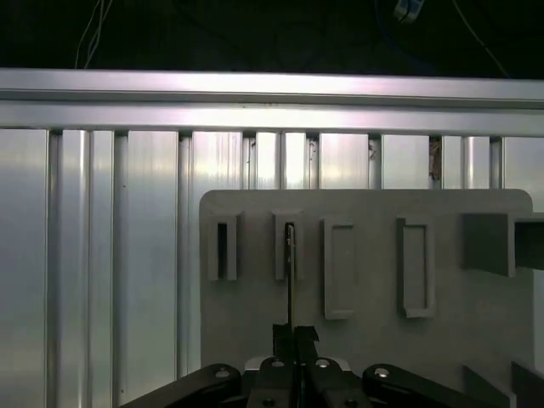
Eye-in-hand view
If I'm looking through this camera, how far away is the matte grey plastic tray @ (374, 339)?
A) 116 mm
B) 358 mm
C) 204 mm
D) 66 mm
C)
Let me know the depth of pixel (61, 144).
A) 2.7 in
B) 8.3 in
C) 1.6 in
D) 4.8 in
B)
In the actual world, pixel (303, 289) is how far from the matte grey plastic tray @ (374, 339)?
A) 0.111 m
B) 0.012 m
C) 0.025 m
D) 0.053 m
D)
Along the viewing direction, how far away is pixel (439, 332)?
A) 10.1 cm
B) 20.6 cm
B)
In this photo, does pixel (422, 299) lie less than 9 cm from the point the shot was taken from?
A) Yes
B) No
B)
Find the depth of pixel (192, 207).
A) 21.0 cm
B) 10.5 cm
A)
